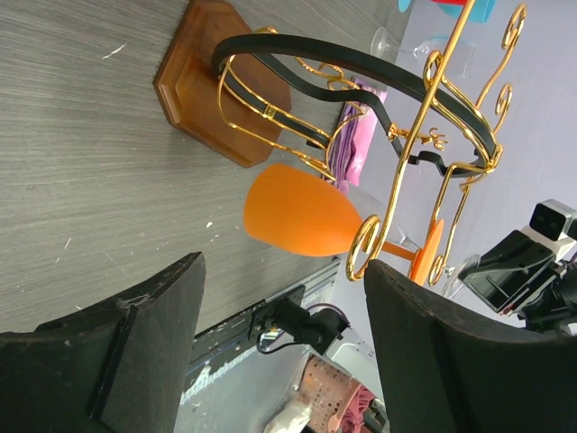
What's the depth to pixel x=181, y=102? 13.8 in.
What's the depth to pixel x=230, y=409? 30.2 in.
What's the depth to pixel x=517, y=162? 30.2 in.
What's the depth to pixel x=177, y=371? 4.4 in.
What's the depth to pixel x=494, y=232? 31.7 in.
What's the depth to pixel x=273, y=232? 12.3 in.
